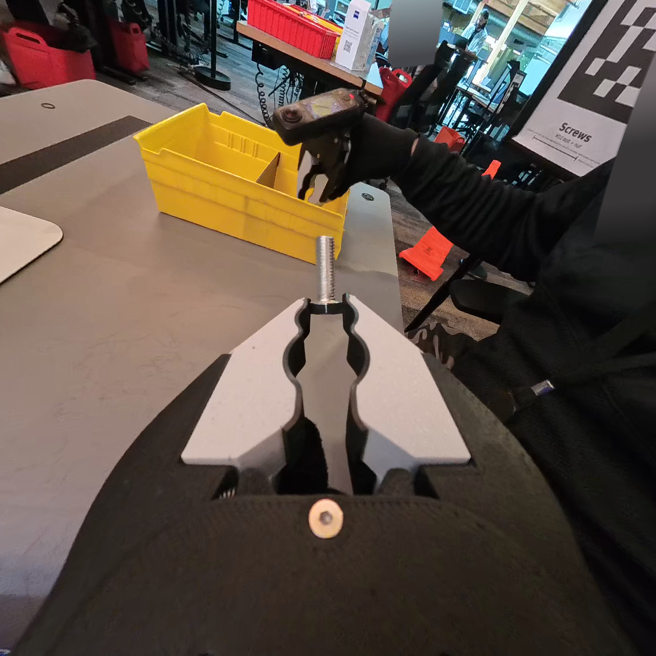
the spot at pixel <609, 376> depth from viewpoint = 200 millimetres
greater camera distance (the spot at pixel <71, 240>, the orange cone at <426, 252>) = the orange cone at <426, 252>
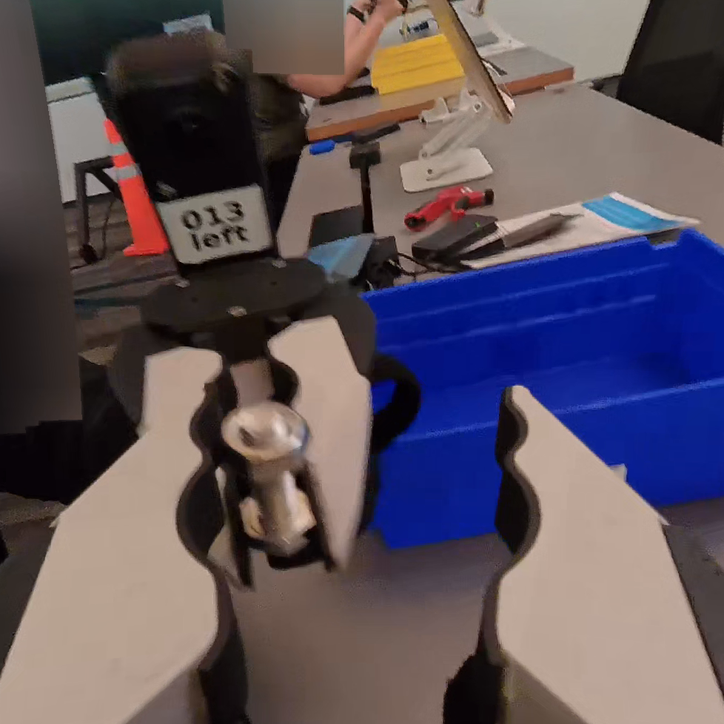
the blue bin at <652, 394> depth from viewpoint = 321 millimetres
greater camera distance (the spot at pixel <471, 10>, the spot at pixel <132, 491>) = the spot at pixel <471, 10>
